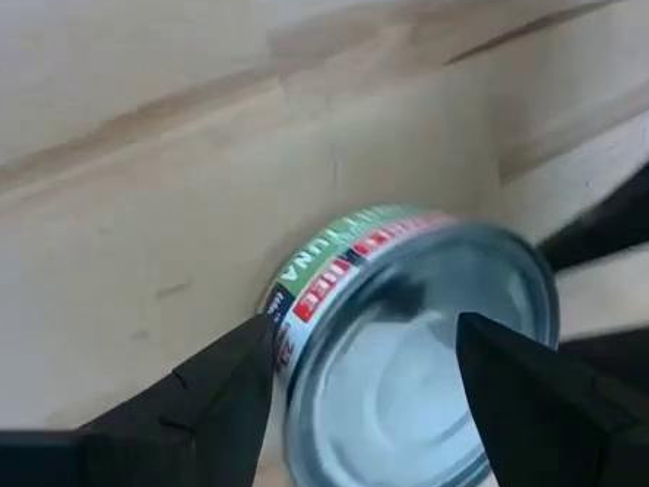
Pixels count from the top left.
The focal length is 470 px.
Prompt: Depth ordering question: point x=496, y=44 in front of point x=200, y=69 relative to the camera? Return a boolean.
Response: false

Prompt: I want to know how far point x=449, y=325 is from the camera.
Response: 4.8 in

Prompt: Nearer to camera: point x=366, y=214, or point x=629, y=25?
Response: point x=366, y=214

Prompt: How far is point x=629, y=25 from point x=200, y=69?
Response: 6.4 in

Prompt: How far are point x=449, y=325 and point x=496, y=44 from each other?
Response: 3.7 in

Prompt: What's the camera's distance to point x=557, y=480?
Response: 2.7 in

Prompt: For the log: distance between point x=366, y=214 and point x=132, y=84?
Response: 2.5 in

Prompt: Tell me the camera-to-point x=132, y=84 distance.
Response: 4.3 in

